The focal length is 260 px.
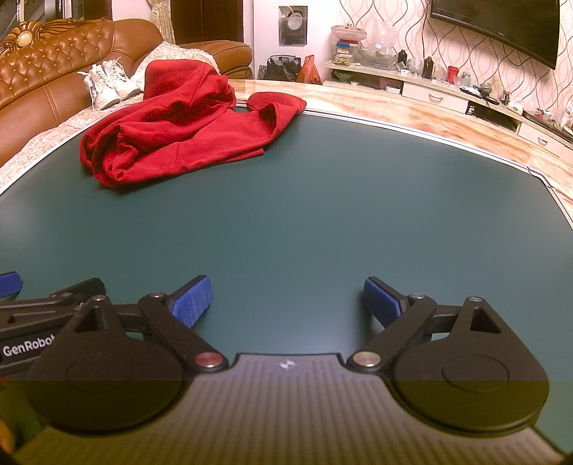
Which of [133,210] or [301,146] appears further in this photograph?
[301,146]

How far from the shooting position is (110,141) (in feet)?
0.837

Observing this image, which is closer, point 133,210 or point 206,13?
point 133,210

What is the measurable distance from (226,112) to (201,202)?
0.656 feet

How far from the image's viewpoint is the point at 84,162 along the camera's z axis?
278 mm

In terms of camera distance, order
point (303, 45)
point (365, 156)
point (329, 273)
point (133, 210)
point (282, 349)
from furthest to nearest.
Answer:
point (303, 45)
point (365, 156)
point (133, 210)
point (329, 273)
point (282, 349)

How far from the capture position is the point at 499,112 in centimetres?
127.3

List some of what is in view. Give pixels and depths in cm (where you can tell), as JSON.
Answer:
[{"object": "low TV cabinet", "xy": [447, 89], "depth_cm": 132.5}, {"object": "television", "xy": [497, 25]}]

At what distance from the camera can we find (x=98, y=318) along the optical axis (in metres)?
0.071

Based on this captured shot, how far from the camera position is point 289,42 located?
65.96 inches

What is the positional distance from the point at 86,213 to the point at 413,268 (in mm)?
324

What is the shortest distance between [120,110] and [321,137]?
0.910 feet

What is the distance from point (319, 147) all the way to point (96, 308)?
30.1cm

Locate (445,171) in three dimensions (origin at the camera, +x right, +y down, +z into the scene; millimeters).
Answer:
(203, -61, 296)

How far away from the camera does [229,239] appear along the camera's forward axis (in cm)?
21.0

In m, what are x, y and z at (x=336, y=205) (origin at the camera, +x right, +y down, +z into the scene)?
(0.045, -0.013, 0.242)

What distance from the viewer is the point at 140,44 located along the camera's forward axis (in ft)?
3.809

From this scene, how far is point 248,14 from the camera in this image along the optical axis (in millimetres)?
1625
